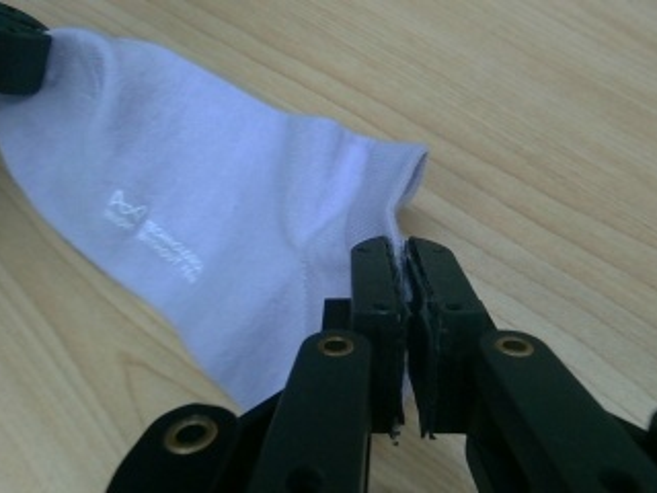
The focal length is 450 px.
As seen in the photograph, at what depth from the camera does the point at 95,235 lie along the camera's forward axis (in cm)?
16.9

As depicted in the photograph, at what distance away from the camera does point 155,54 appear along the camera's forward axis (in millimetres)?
177

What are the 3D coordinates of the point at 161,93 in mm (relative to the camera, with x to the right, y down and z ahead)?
(-64, -59, 175)

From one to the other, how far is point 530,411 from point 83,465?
13.6cm

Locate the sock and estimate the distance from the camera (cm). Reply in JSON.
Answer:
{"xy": [202, 206], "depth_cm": 16.0}

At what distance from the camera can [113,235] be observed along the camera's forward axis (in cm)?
16.6

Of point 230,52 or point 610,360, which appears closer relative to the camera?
point 610,360

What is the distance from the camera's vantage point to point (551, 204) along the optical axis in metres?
0.14

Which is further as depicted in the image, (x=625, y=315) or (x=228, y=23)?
(x=228, y=23)

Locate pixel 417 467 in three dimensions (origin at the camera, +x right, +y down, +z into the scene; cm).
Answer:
(2.4, 6.0, 11.9)

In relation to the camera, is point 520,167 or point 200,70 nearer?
point 520,167

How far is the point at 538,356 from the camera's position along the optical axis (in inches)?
2.55

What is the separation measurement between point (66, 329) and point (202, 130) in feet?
0.28

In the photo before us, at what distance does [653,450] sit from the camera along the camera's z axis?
52mm

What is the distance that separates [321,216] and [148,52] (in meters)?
0.11

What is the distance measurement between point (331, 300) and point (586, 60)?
151mm

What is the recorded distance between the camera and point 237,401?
119 mm

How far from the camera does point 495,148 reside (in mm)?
157
